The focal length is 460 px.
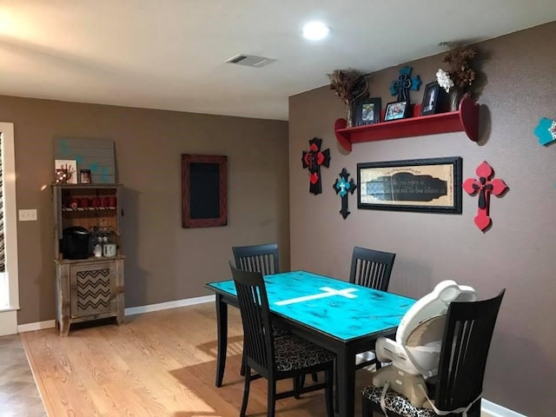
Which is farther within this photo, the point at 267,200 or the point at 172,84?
the point at 267,200

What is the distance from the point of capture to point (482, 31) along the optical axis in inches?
105

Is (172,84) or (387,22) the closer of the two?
(387,22)

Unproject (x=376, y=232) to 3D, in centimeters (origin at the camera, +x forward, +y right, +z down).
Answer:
(363, 78, 19)

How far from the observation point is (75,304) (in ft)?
14.4

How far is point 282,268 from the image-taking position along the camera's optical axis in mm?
6402

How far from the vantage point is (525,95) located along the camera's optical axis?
8.72 feet

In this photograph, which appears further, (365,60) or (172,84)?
(172,84)

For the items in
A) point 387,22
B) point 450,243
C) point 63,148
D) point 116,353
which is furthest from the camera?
point 63,148

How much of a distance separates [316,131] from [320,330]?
235 cm

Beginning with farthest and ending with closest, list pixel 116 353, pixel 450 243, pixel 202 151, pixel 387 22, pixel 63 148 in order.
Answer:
pixel 202 151 → pixel 63 148 → pixel 116 353 → pixel 450 243 → pixel 387 22

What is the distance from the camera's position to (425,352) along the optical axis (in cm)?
202

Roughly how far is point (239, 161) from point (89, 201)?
1897 mm

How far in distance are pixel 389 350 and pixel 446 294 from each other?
36 centimetres

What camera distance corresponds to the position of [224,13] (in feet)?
7.73

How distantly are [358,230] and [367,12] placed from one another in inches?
73.3

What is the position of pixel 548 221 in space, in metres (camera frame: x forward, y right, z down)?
(2.58, 1.51, 0.07)

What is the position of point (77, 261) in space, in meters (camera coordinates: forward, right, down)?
(4.39, -1.91, 0.51)

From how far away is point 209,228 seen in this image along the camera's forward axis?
5.63 meters

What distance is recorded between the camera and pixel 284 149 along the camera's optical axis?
6219 millimetres

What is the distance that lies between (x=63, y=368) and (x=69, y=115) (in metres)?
2.51

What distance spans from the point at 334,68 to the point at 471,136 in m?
1.17

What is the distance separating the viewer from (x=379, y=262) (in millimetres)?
3186
